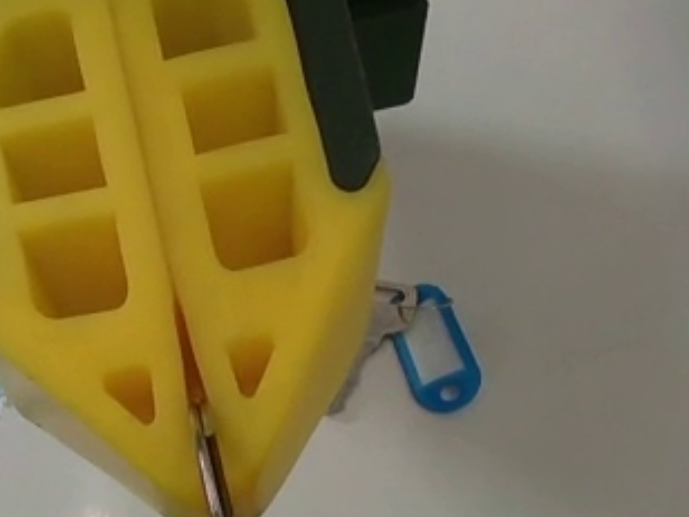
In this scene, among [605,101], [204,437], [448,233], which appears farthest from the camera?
[605,101]

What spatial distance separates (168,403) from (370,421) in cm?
19.5

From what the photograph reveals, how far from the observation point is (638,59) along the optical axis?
0.369m

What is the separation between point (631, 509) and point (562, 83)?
6.91 inches

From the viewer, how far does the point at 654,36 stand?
37.7 centimetres

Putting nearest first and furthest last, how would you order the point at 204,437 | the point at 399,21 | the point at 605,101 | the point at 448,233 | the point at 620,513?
the point at 204,437 → the point at 399,21 → the point at 620,513 → the point at 448,233 → the point at 605,101

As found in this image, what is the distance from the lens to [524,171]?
33.7 centimetres

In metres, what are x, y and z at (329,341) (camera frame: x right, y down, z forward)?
(-0.002, 0.009, 0.095)

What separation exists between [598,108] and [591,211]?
0.052m

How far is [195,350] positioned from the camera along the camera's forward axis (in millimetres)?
89

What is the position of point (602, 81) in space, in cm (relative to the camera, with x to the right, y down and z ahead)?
(9.8, -6.7, 36.3)

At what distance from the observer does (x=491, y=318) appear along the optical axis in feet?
0.976

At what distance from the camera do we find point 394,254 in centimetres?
31.8

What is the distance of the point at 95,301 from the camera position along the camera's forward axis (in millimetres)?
97

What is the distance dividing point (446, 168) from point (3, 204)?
0.264m

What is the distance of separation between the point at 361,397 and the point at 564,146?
0.421 feet

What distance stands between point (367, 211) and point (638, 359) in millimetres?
211

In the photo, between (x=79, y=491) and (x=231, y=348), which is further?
(x=79, y=491)

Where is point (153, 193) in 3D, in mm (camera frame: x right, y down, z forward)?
(-20, -7, 92)

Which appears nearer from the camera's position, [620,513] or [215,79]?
[215,79]

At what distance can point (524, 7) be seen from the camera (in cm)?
39.6

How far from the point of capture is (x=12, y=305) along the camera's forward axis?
0.087 metres

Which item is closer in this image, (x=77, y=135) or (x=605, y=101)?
(x=77, y=135)
